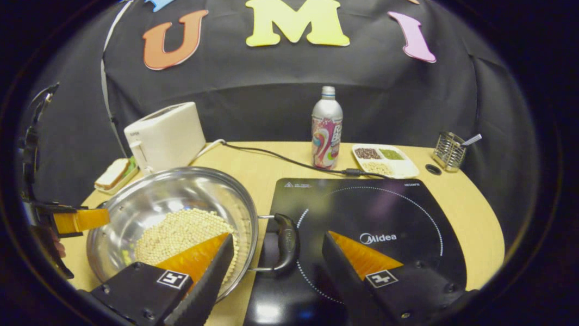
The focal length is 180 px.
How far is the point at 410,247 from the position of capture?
0.490ft

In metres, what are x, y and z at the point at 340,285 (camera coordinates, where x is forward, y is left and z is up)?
(0.088, -0.038, -0.095)

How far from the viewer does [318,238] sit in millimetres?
184

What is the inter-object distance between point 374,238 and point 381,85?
584 mm

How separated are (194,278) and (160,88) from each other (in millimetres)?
779

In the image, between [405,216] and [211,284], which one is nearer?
[211,284]

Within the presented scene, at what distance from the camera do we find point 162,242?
7.53 inches

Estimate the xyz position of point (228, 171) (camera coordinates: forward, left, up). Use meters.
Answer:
(0.395, 0.145, -0.021)

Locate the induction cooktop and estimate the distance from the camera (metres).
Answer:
(362,225), 0.195 metres

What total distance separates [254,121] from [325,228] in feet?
1.735

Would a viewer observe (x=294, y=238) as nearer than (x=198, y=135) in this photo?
Yes

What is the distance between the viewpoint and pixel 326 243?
13.8cm

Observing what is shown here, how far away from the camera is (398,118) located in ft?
1.854

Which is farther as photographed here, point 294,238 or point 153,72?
point 153,72

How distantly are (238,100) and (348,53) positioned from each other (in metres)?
0.444

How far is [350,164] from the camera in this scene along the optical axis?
405 millimetres

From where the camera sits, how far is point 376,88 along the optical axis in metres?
0.517

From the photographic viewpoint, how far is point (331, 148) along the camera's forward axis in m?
0.366
